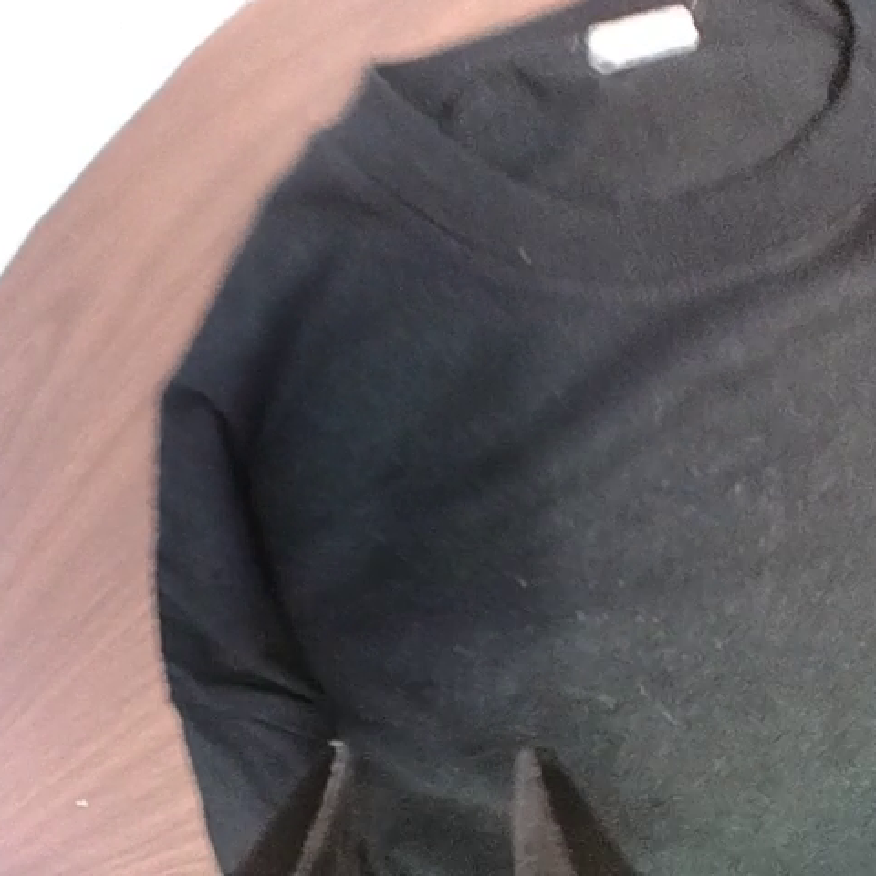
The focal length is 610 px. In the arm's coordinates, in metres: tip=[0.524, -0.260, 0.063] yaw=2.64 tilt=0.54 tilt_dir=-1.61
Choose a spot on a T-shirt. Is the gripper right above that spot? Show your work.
T-shirt: pixel (583, 396)
Going straight down, the gripper lands at: (494, 676)
Offset right in the image ≈ 0.022 m
Offset up in the image ≈ 0.070 m
Image right, in the arm's axes = (cos(yaw), sin(yaw)) = (cos(2.64), sin(2.64)) = (-0.877, 0.481)
Image up, in the arm's axes = (-sin(yaw), cos(yaw)) = (-0.481, -0.877)
Move = offset right · image right + offset up · image up = 0.022 · (-0.877, 0.481) + 0.070 · (-0.481, -0.877) = (-0.053, -0.051) m
Target = tip + move = (0.524, -0.260) + (-0.053, -0.051) = (0.471, -0.311) m
Distance to move = √((-0.053)² + (-0.051)²) = 0.074 m
Lined up (within 0.02 m)? 0.074 ≥ 0.02, so no
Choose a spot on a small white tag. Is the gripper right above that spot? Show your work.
Small white tag: pixel (656, 35)
Going straight down, the gripper lands at: (494, 676)
Offset right in the image ≈ 0.051 m
Offset up in the image ≈ 0.175 m
Image right, in the arm's axes = (cos(yaw), sin(yaw)) = (cos(2.64), sin(2.64)) = (-0.877, 0.481)
Image up, in the arm's axes = (-sin(yaw), cos(yaw)) = (-0.481, -0.877)
Move = offset right · image right + offset up · image up = 0.051 · (-0.877, 0.481) + 0.175 · (-0.481, -0.877) = (-0.129, -0.129) m
Target = tip + move = (0.524, -0.260) + (-0.129, -0.129) = (0.395, -0.389) m
Distance to move = √((-0.129)² + (-0.129)²) = 0.182 m
Lined up (within 0.02 m)? 0.182 ≥ 0.02, so no
